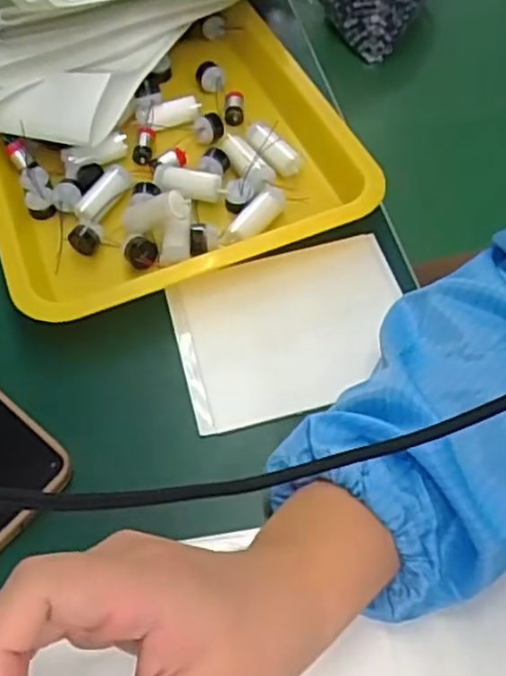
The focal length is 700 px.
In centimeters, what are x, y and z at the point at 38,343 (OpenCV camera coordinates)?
(-13.4, 0.3, 43.3)

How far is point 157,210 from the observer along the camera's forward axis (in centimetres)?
47.4

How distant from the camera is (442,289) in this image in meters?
0.376

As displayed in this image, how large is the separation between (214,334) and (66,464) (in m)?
0.124

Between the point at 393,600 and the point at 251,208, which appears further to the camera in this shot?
the point at 251,208

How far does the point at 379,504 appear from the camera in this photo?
31.3 centimetres

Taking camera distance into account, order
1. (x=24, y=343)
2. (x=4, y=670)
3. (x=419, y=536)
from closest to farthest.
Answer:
1. (x=4, y=670)
2. (x=419, y=536)
3. (x=24, y=343)

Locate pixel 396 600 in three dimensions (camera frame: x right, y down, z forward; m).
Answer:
(0.066, 0.120, 0.331)

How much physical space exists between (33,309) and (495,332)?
0.268 meters

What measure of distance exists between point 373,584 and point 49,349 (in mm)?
237

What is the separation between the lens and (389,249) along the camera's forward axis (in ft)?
1.592

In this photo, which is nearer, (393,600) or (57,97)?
(393,600)

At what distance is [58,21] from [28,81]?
0.055 m

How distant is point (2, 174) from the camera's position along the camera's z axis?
0.510 meters

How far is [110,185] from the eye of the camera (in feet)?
1.636

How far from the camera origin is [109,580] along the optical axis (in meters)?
0.236

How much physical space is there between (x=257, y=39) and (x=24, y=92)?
20.0 cm

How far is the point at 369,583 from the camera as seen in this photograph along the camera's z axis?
0.308m

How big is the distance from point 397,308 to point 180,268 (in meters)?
0.139

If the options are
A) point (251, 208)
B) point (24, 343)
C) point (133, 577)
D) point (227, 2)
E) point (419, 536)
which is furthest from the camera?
point (227, 2)

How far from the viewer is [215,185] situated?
499mm

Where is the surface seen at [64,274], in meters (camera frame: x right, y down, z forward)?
(-0.133, -0.045, 0.485)

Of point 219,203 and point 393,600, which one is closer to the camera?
point 393,600
